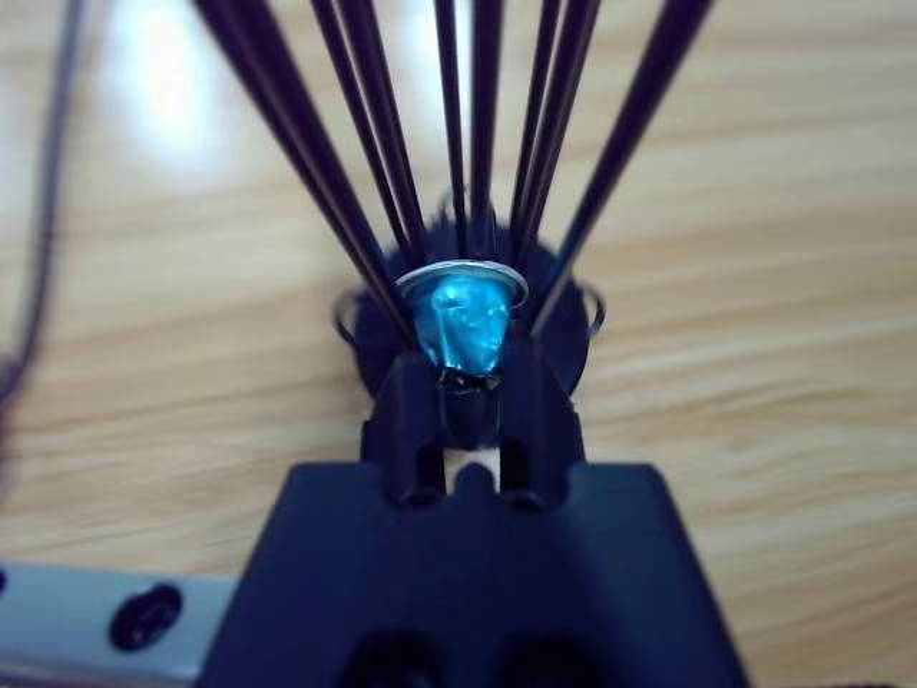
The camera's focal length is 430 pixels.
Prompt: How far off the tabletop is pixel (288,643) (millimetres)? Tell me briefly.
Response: It's 154 millimetres up.

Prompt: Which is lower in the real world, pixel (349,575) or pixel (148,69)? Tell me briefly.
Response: It's pixel (148,69).

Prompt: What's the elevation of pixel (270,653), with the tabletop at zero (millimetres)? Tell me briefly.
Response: Its height is 155 millimetres.

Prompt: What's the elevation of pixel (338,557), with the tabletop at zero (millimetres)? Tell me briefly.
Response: It's 147 millimetres up.

